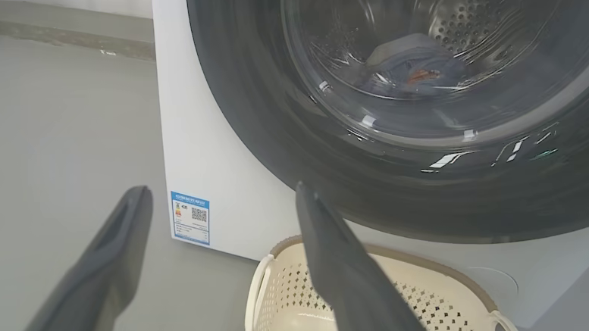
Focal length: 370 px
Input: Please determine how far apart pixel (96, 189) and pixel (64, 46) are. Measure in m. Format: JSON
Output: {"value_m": 0.811}
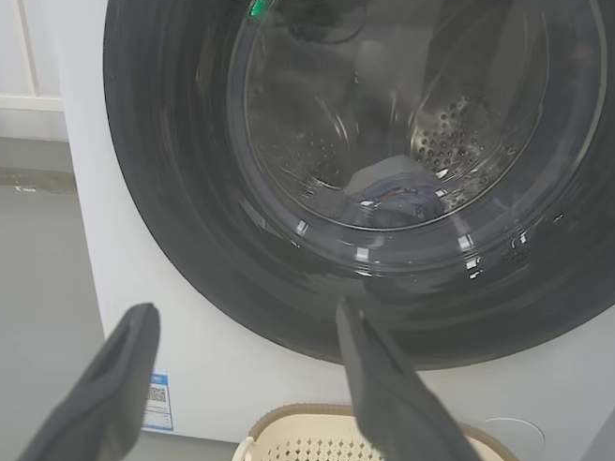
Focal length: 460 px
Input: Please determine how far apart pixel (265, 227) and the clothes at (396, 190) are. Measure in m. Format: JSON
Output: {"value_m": 0.126}
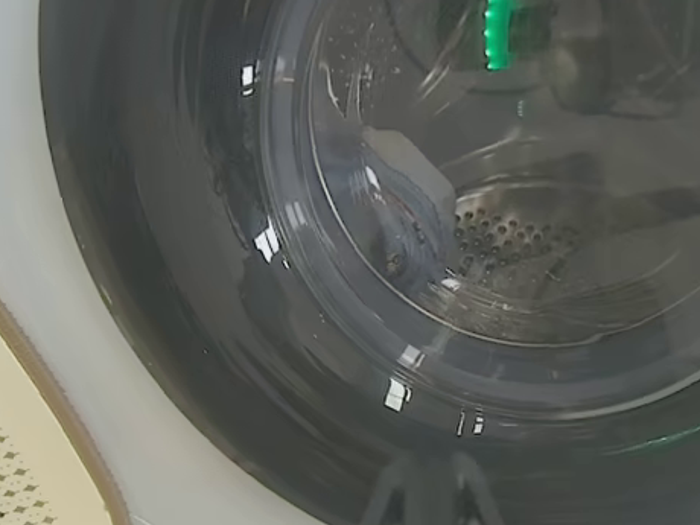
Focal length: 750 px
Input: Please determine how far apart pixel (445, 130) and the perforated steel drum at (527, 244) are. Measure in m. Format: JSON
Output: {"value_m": 0.076}
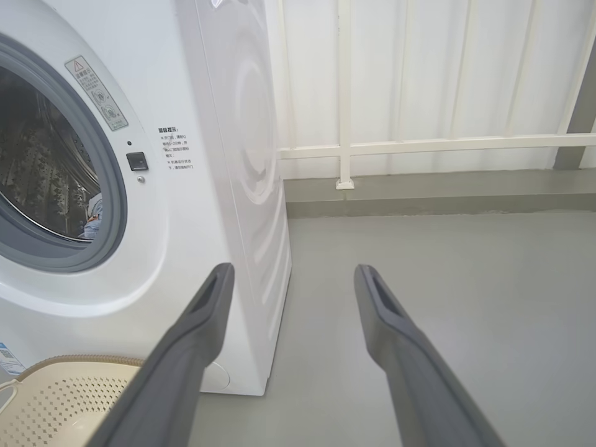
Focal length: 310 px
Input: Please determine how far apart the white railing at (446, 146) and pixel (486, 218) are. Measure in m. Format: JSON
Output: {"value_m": 0.311}
